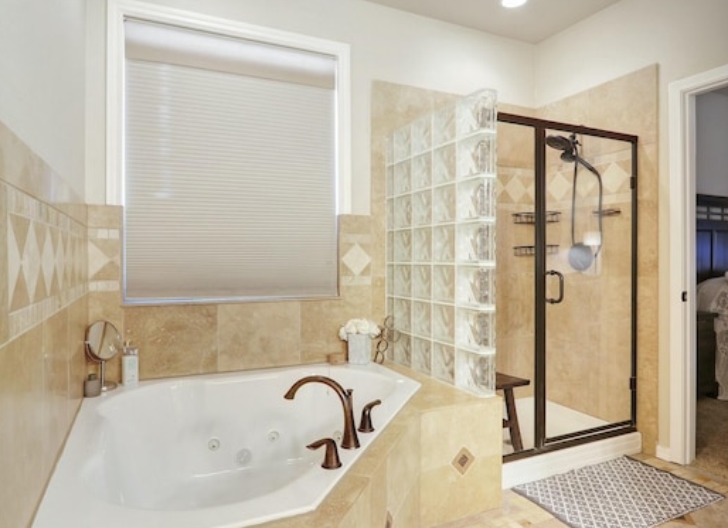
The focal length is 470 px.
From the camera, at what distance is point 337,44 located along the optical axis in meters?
2.86

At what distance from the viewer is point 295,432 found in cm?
233

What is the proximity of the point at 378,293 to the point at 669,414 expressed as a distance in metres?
1.80

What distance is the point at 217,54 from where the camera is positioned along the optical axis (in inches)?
102

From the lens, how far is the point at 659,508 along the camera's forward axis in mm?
2178

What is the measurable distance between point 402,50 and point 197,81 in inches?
51.9

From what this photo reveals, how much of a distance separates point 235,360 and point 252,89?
1511 mm

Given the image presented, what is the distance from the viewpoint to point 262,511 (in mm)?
1125

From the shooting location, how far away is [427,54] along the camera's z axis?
315 cm

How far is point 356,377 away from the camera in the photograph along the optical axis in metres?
2.54

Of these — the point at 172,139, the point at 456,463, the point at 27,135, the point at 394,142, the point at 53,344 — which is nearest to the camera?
the point at 27,135

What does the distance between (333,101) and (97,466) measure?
225 centimetres

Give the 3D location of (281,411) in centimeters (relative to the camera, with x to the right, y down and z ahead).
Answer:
(-42, 74, 236)

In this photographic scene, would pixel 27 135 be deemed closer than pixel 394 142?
Yes

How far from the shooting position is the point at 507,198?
8.82 feet

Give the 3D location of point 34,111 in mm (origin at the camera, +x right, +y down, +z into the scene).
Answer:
(-889, -412, 1267)

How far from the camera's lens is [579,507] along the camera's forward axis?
2.18 m

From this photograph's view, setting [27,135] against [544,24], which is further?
[544,24]

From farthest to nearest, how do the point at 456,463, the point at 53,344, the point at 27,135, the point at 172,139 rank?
the point at 172,139 > the point at 456,463 > the point at 53,344 > the point at 27,135

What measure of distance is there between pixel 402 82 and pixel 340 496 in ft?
8.41

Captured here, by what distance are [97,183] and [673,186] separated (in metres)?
3.09

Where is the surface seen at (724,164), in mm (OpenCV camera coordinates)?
(3427, -941, 4589)

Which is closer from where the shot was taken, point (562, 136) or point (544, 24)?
point (562, 136)
